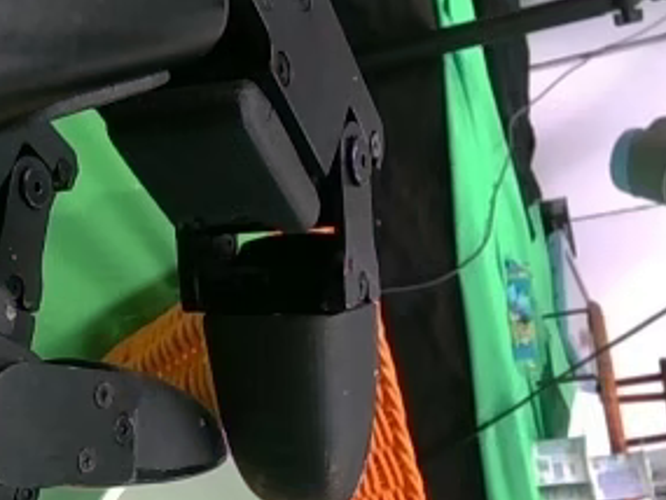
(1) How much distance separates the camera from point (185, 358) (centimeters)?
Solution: About 34.7 cm.
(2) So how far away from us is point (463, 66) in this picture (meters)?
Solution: About 0.964 m.
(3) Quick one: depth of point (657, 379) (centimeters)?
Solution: About 129.7 cm.
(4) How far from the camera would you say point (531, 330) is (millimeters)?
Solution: About 1121 mm.
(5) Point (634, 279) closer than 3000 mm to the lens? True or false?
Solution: True.
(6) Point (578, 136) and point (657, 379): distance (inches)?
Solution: About 29.6 in.
